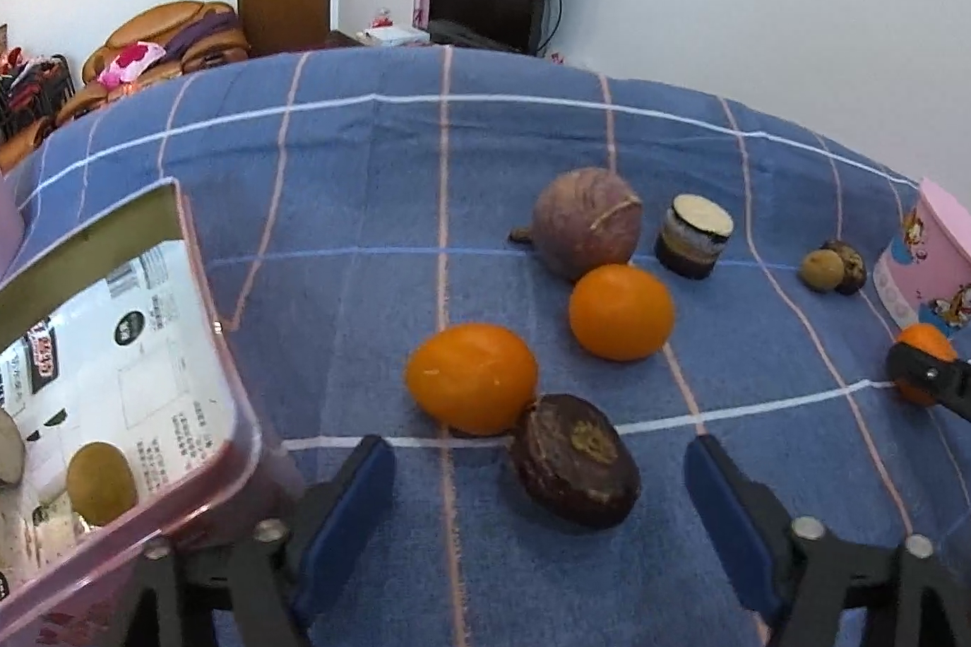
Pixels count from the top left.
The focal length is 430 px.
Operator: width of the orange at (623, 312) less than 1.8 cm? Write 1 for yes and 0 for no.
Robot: 0
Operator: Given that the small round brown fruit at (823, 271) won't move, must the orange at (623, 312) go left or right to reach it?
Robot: right
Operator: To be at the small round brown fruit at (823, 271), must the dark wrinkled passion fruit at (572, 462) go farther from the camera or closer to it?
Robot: farther
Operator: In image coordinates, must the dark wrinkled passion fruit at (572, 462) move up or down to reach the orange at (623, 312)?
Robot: up
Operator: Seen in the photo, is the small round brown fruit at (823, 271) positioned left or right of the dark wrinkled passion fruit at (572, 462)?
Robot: right
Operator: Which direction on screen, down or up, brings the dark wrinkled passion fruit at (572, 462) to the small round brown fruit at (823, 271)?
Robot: up
